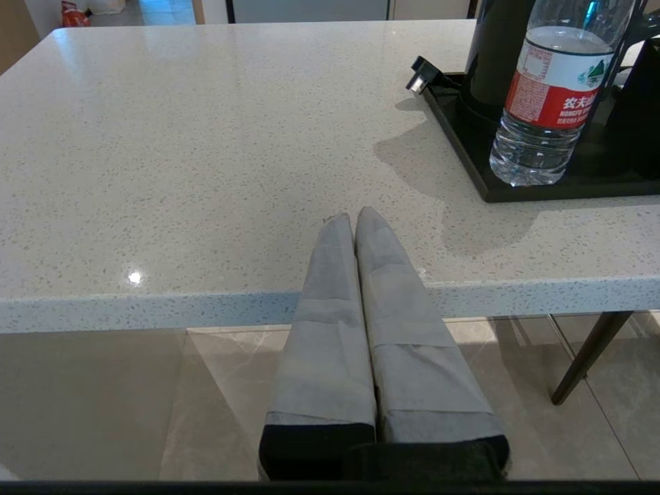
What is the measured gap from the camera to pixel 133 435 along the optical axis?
0.882 meters

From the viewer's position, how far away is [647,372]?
4.108 feet

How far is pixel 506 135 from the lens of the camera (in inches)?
14.98

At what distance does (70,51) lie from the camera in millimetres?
616

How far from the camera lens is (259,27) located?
0.701m

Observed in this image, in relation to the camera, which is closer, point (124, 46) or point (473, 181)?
point (473, 181)

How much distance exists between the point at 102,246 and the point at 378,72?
1.353ft

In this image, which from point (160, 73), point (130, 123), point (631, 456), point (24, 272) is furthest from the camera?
point (631, 456)

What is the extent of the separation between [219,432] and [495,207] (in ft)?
3.306

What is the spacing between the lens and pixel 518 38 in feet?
1.338

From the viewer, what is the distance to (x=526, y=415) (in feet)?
3.810

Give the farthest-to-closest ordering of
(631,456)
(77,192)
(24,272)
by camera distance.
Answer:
(631,456)
(77,192)
(24,272)

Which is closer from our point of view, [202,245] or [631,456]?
[202,245]

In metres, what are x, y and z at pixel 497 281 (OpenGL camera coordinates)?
(0.118, -0.024, -0.319)

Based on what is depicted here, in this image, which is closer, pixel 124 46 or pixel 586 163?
pixel 586 163

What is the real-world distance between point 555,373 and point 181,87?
1.210 meters

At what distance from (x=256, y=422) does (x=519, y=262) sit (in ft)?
3.242

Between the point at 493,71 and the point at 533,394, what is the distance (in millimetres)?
1029

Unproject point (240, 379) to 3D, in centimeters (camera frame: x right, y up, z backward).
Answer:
(-25.8, -37.5, -124.0)

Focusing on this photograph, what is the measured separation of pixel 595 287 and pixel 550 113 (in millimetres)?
134

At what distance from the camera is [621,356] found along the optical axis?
4.228 ft

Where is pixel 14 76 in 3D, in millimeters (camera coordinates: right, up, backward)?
(-412, 223, -551)

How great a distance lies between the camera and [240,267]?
32.4 cm
